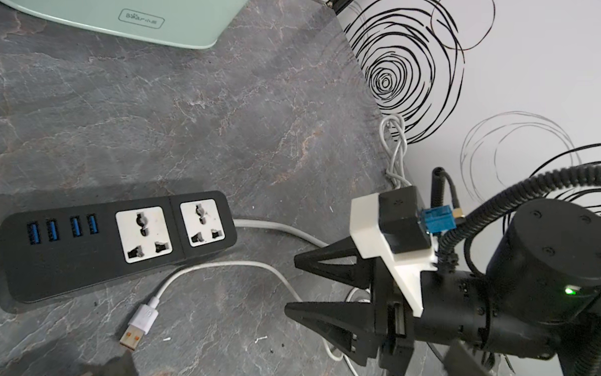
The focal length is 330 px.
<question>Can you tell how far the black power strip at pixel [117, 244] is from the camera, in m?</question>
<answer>0.217 m.</answer>
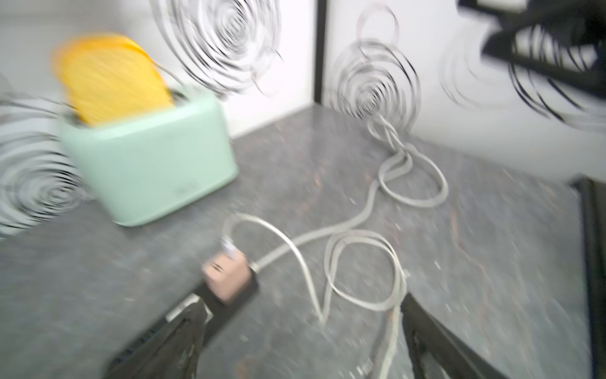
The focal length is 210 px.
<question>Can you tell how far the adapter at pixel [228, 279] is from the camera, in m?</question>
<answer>0.226 m.</answer>
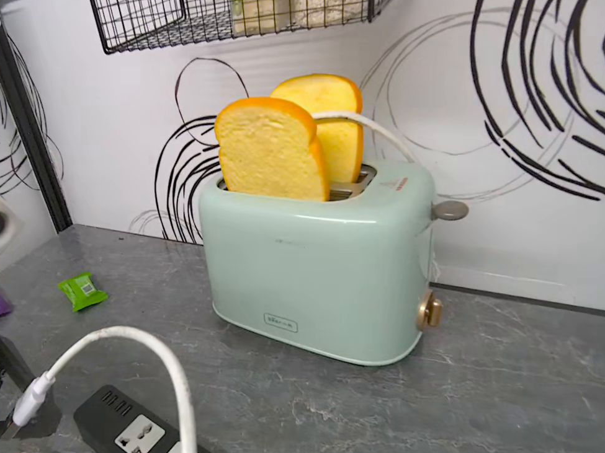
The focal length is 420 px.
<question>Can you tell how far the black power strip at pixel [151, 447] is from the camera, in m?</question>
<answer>0.318 m.</answer>
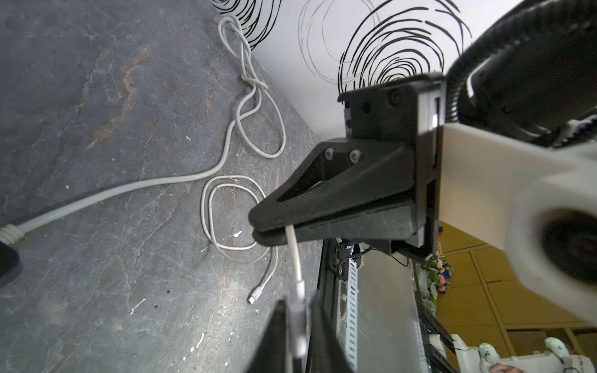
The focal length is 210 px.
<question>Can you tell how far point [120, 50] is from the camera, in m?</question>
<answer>0.284 m.</answer>
